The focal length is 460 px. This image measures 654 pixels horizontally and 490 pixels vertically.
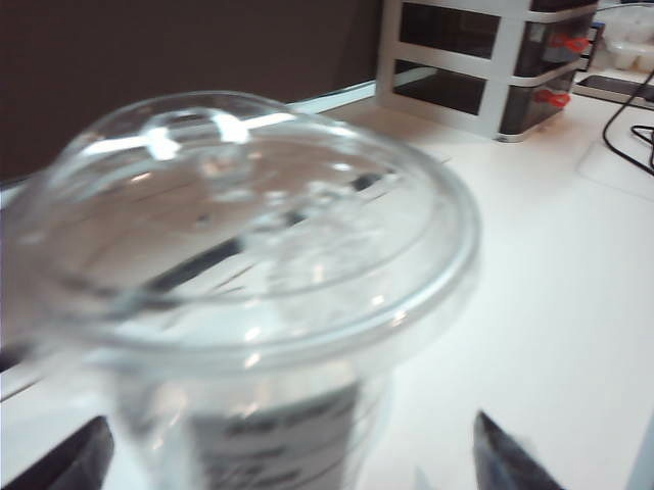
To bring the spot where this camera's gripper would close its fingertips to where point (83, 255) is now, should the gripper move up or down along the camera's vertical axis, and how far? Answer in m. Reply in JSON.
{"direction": "up", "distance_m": 0.033}

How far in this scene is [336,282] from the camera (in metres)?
0.242

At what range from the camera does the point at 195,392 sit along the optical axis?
7.14 inches

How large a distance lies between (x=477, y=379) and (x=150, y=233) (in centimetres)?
19.7

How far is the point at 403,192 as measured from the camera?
0.331m

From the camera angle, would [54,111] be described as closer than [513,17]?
Yes

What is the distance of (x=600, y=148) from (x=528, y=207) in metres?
0.153

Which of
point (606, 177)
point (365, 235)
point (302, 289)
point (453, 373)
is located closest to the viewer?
point (453, 373)

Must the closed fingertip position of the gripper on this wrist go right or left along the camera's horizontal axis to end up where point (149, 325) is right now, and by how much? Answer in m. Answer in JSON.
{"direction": "left", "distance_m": 0.075}

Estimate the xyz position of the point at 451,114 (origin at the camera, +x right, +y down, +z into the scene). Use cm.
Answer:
(10.9, -12.5, 44.0)

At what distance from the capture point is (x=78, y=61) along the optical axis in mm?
280

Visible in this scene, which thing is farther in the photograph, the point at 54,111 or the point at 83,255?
the point at 54,111

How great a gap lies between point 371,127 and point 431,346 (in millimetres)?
280

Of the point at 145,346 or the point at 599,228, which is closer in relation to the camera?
the point at 145,346

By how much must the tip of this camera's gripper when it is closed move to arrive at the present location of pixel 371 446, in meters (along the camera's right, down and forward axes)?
(0.022, 0.033, 0.070)

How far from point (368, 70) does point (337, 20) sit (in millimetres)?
71

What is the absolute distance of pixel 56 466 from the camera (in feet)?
0.260

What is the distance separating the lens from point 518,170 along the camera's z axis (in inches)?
14.46

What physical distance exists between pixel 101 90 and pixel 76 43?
0.101ft

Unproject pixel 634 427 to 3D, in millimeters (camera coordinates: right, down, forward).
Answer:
(113, 68, 175)

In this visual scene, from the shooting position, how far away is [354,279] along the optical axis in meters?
0.245

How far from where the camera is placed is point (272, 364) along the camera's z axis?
19.4cm

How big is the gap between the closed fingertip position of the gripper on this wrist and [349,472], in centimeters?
7.4

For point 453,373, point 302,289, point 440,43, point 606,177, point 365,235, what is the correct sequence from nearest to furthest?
point 453,373 < point 302,289 < point 365,235 < point 606,177 < point 440,43

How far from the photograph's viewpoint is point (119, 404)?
0.577 feet

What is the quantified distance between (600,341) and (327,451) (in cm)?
16.9

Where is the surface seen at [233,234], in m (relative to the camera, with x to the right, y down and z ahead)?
(-0.061, -0.007, 0.277)
